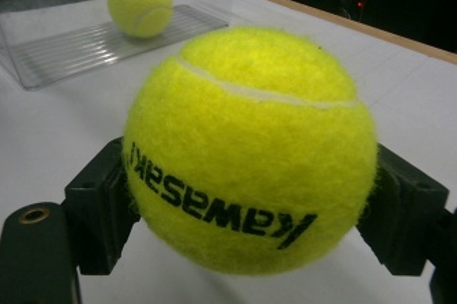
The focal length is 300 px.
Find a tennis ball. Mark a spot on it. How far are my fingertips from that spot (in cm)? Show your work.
Where the fingertips would meet: at (239, 162), depth ≈ 11.2 cm
Tennis ball: at (250, 143), depth ≈ 4.6 cm
Forward = object depth - fingertip depth = 4.6 - 11.2 = -6.6 cm
Right of the fingertips ≈ -0.4 cm
Down from the fingertips ≈ -0.7 cm
Distance = sqrt(forward^2 + right^2 + down^2) = sqrt((-6.6)^2 + (-0.4)^2 + (-0.7)^2) = 6.6 cm
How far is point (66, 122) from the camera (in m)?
0.214
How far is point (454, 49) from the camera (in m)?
1.298
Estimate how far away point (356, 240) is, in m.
0.158
